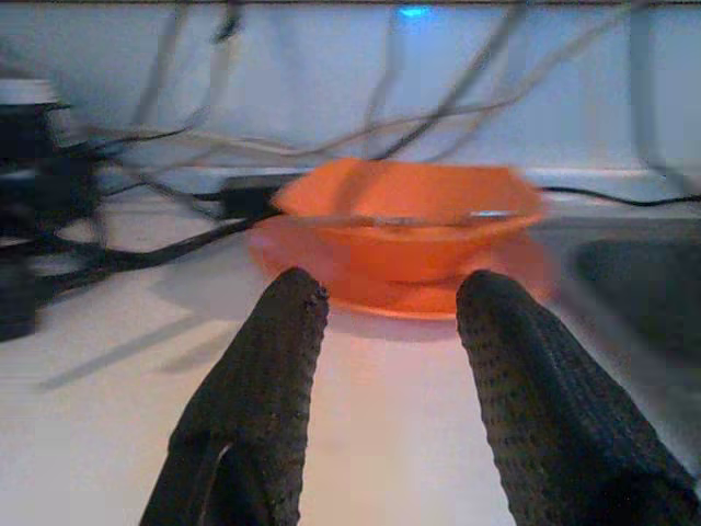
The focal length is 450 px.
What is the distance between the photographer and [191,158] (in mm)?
497

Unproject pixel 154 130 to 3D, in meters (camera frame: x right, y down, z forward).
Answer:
(-0.218, -0.147, 0.490)

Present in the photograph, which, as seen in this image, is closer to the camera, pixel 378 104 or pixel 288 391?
pixel 288 391

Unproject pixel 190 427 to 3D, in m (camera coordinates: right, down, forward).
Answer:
(-0.023, 0.023, 0.061)

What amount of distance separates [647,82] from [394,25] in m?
0.272

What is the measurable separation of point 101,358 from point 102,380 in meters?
0.022

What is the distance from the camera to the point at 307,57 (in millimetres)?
455

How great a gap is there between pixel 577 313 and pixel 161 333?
0.877 feet

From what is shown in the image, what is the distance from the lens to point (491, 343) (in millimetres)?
81

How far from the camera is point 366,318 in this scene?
0.279 meters

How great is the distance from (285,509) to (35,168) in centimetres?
45.6

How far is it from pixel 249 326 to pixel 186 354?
19.3 centimetres

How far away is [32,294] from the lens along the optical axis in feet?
0.930

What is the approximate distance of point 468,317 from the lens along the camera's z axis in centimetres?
9.5

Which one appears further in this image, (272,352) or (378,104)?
(378,104)

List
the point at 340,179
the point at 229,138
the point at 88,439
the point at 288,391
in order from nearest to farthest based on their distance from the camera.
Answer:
the point at 288,391 < the point at 88,439 < the point at 340,179 < the point at 229,138

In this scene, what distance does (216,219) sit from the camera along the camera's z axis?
17.88 inches

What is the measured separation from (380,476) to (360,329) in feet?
0.342

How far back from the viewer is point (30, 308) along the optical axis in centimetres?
27.4

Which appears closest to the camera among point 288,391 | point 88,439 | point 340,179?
point 288,391

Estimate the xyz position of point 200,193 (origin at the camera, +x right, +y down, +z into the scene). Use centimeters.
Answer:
(-16.6, -7.7, 48.7)

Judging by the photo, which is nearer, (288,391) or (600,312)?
(288,391)

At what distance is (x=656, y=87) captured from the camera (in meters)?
0.461
